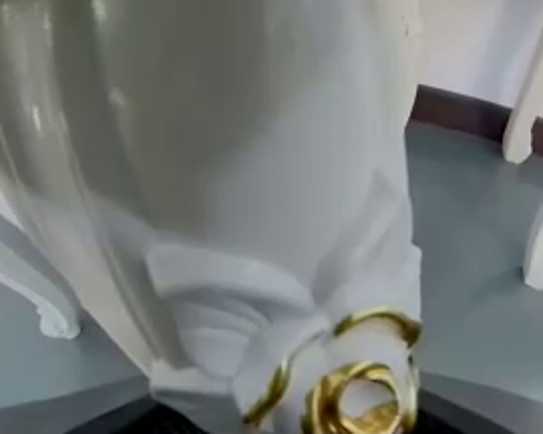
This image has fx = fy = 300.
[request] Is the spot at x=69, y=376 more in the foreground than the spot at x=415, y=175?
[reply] yes
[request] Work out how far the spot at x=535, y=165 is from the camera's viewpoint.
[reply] 22.6 inches
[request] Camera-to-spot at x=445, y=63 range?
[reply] 24.2 inches
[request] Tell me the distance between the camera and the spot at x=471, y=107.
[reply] 25.1 inches
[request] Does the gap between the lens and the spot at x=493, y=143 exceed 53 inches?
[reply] no
